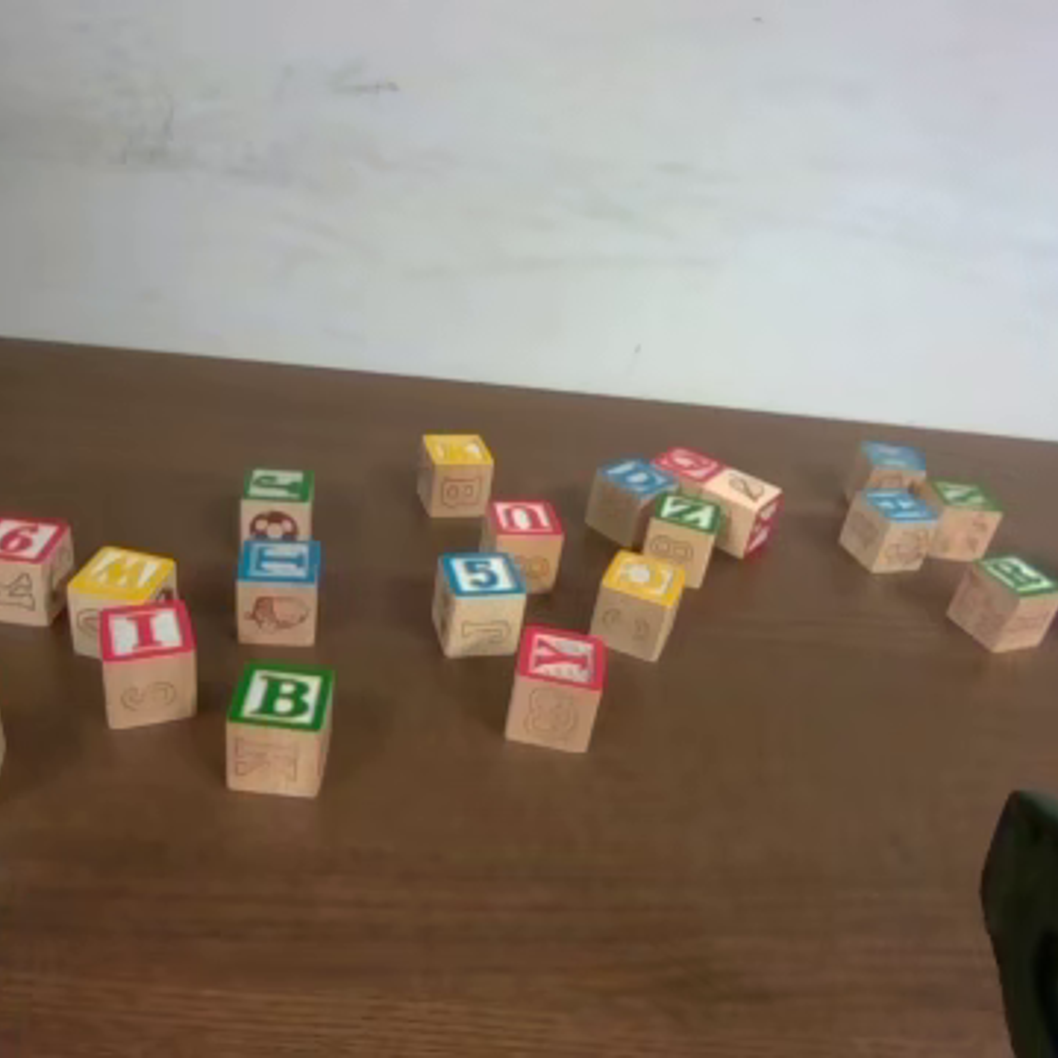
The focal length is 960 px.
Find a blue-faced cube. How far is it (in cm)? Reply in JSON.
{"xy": [283, 568], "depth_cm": 36.7}
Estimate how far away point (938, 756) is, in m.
0.364
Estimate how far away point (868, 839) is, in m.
0.325
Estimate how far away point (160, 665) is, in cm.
32.2
